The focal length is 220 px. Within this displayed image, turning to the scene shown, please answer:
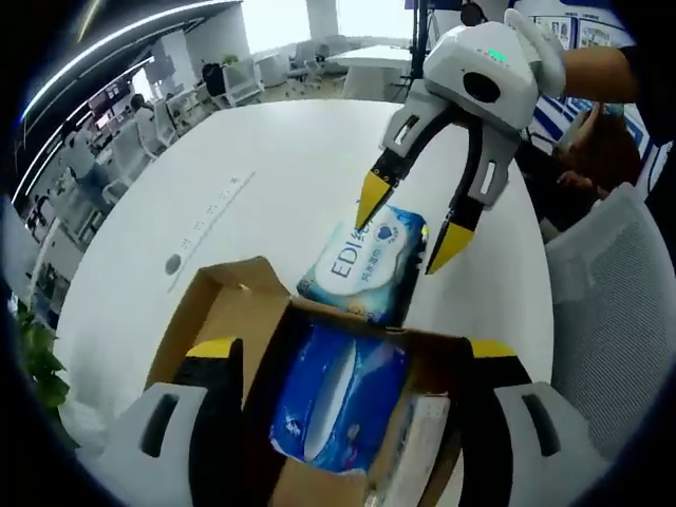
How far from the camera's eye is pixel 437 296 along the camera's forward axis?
0.820 feet

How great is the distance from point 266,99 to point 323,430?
161.34 inches

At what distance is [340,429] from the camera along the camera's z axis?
12.8 centimetres

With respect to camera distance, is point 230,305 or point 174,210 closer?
point 230,305

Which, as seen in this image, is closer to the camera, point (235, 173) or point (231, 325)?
point (231, 325)

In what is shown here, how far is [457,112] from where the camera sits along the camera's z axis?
0.422 ft

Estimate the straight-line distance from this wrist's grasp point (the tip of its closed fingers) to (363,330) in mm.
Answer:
49

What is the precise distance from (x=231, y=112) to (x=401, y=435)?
107.0cm

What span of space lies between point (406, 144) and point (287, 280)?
0.210m

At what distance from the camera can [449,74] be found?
0.284ft

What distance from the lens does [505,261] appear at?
0.267 metres

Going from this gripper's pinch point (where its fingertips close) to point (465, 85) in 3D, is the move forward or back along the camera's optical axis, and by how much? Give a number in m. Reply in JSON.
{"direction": "back", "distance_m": 0.037}

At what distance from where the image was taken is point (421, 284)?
0.260m

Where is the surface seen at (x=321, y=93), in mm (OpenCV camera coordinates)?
(-409, -2430, 2970)

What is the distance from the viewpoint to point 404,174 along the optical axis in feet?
0.514

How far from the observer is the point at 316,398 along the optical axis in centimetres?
14.6

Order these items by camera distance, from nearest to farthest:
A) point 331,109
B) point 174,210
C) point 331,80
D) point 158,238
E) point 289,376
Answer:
1. point 289,376
2. point 158,238
3. point 174,210
4. point 331,109
5. point 331,80

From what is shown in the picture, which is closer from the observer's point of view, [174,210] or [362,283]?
[362,283]

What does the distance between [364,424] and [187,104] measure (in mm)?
4426

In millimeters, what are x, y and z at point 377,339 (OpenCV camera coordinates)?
(25, 76, 172)

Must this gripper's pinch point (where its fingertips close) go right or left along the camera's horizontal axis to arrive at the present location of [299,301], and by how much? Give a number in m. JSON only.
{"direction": "left", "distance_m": 0.034}

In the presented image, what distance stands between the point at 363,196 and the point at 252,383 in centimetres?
16.2

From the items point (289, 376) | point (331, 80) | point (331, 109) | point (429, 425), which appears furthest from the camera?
point (331, 80)

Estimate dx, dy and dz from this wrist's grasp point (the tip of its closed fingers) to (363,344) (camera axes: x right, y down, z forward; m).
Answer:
(0.016, 0.030, 0.046)

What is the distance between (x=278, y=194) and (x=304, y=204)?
0.196ft

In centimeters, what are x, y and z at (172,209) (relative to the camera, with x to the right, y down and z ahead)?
(-39.0, -8.1, 38.6)

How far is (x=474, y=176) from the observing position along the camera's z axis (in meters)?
0.133
